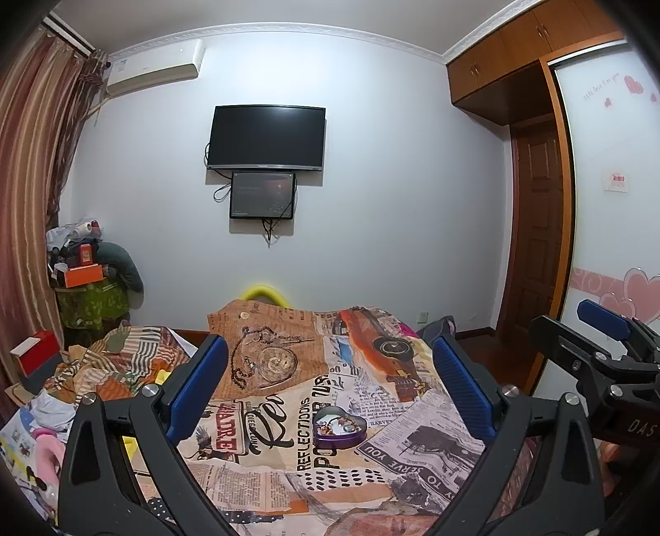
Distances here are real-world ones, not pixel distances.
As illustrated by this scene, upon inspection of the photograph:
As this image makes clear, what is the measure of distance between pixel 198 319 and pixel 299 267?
0.807 meters

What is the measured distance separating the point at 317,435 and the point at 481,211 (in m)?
2.125

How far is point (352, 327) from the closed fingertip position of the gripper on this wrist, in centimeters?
89.7

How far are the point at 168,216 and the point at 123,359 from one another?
1015 mm

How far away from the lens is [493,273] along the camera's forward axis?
2.002 metres

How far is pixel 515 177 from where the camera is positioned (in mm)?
1729

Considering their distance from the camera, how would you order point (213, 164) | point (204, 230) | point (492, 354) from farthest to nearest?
point (492, 354) → point (204, 230) → point (213, 164)

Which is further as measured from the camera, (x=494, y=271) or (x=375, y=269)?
(x=494, y=271)

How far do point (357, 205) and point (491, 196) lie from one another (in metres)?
1.274

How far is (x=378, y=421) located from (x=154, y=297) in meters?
1.708

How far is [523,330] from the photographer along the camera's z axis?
165.7cm

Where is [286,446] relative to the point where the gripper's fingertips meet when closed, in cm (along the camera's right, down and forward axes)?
(-8.0, 29.1, 23.7)

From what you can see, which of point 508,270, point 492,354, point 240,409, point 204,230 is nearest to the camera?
point 240,409

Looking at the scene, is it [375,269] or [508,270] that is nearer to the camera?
[375,269]

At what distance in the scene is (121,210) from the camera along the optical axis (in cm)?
132.4

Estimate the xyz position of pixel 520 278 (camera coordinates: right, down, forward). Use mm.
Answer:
(1639, 111, 1739)

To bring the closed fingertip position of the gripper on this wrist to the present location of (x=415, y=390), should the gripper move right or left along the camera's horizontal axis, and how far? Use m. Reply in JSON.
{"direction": "right", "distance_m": 0.208}

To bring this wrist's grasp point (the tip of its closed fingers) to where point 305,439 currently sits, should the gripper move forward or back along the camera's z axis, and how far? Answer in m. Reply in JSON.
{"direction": "forward", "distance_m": 0.260}

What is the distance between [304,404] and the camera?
492 mm

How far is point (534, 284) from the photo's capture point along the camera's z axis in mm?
1576

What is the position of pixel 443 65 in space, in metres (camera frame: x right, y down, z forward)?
(1.015, -1.796, 1.575)

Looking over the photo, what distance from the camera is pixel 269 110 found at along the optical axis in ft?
4.497

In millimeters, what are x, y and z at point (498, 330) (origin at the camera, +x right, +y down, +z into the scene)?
(1589, 609, 1960)

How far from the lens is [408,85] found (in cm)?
156.4

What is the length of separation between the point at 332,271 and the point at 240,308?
35.27 inches

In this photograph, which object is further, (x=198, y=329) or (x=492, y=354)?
(x=492, y=354)

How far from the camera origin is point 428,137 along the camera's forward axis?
5.471ft
